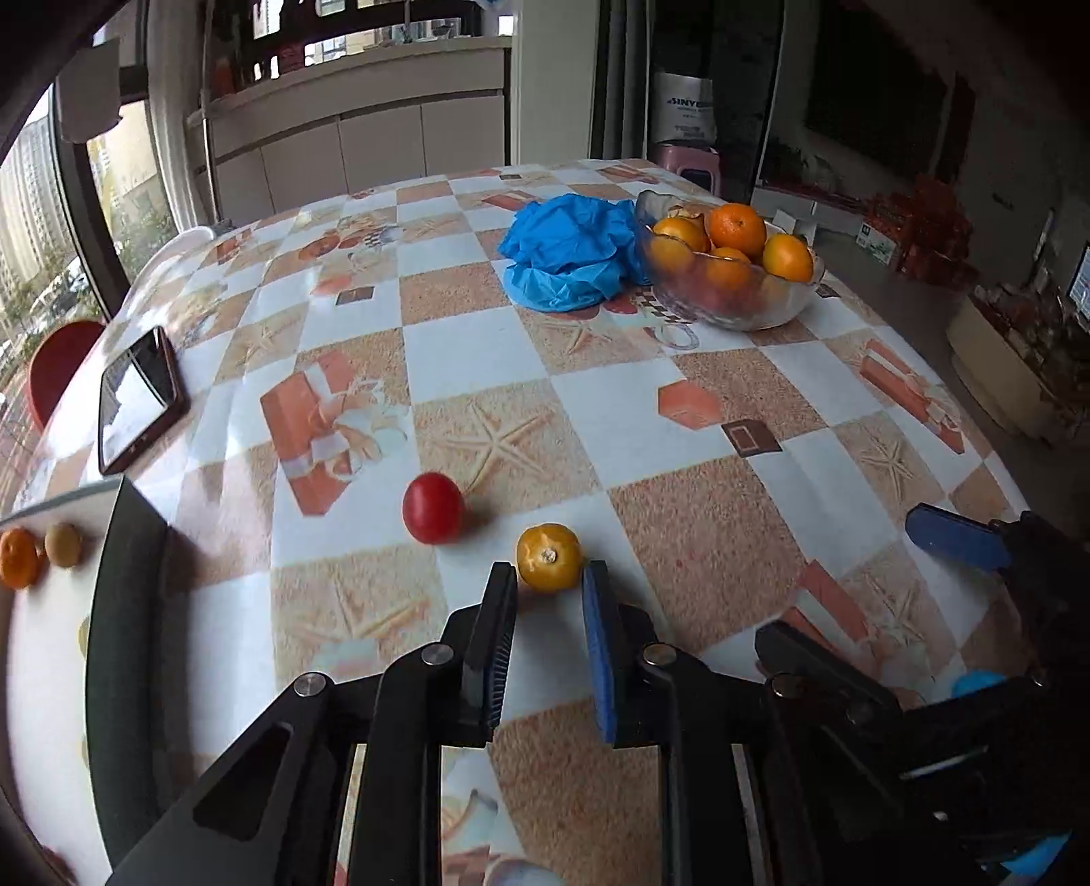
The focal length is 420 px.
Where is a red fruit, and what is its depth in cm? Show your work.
Position in the image: (433, 506)
Edge pixels: (433, 472), (433, 544)
Apparent size = 544 - 472 = 72 px
Actual size ~ 2.2 cm
Depth = focal length * actual size / apparent size = 420 * 2.2 / 72 = 12.8 cm
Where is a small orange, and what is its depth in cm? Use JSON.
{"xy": [789, 260], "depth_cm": 19.9}
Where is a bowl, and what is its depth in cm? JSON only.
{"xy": [728, 294], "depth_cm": 18.9}
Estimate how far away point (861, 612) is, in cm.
12.1
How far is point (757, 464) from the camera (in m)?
0.163
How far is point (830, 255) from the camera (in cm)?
181.3
